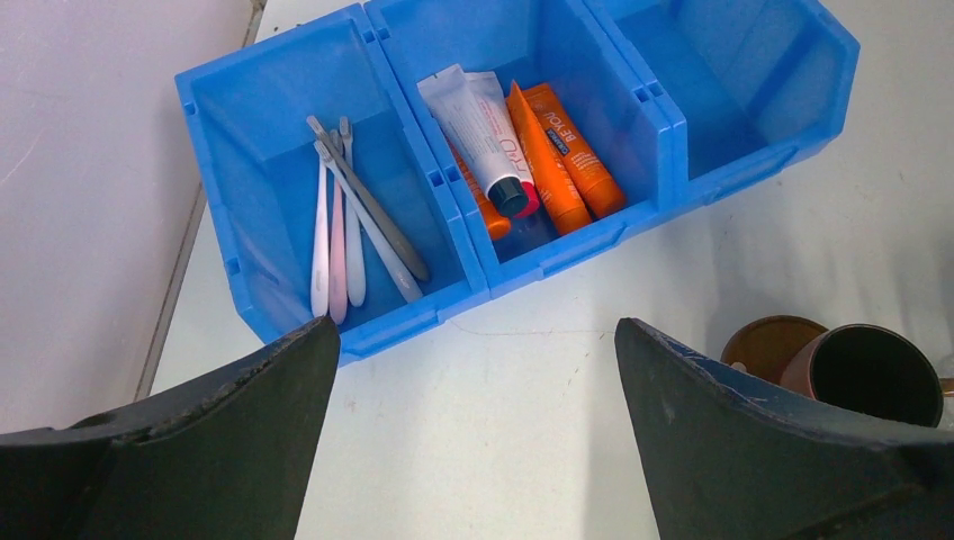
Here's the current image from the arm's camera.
The axial distance from the jaws to the white toothpaste at <448, 96> is 12 in.
Measured at the fingertips, my distance to the blue plastic bin at <316, 72> is 14 in.
In this image, the white toothpaste at <448, 96> sits on the gripper's left.
Distance from the fingertips to the black cap at <507, 197>: 9 in.
